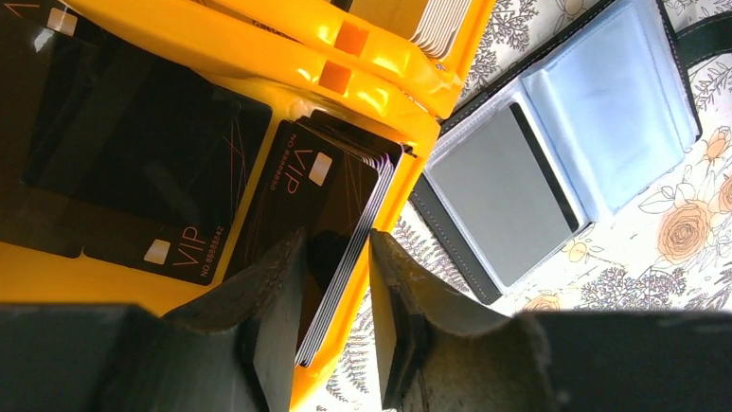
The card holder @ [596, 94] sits 5.9 inches from the gripper's fingertips.
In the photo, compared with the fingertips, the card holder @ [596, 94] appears higher.
